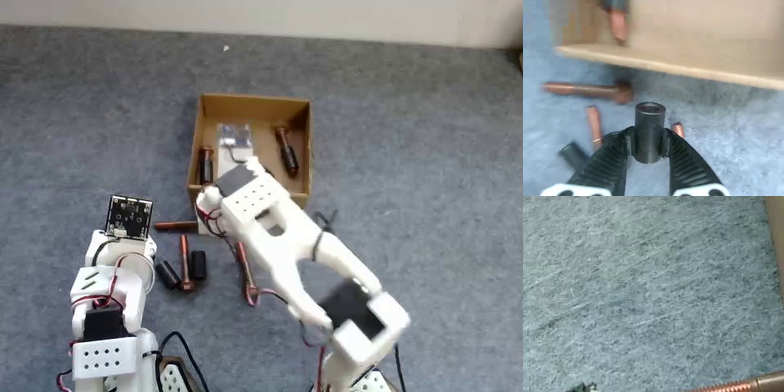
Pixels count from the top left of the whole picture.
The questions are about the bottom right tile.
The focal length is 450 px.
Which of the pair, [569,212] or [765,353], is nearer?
[765,353]

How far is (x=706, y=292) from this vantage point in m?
0.199

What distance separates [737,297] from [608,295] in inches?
2.29

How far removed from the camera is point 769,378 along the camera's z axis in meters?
0.164

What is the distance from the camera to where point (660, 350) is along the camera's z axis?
0.188 meters

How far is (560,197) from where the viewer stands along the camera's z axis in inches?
9.86

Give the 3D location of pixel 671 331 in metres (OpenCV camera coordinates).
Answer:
(0.008, 0.016, 0.192)

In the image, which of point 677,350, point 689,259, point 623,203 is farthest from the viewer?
point 623,203

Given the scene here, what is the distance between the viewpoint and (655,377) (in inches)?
7.16

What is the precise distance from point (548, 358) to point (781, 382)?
9.9cm

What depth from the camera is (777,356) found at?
0.580 feet

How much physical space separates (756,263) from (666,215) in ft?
0.173

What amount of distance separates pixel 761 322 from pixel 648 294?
51mm

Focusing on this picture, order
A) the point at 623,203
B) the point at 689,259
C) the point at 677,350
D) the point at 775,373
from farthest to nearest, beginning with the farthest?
the point at 623,203 > the point at 689,259 > the point at 677,350 > the point at 775,373

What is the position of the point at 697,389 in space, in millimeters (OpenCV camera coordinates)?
(17, 36, 170)

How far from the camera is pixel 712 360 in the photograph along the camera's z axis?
0.181 m

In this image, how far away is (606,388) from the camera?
0.603 feet

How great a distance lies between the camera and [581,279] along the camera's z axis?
0.711 ft

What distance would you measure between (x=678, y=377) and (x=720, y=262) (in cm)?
5.7

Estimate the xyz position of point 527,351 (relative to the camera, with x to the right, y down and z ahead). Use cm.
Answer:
(-5.8, 2.7, 20.1)

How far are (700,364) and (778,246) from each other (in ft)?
0.188

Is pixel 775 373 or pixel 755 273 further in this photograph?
pixel 755 273

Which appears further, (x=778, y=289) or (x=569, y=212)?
(x=569, y=212)
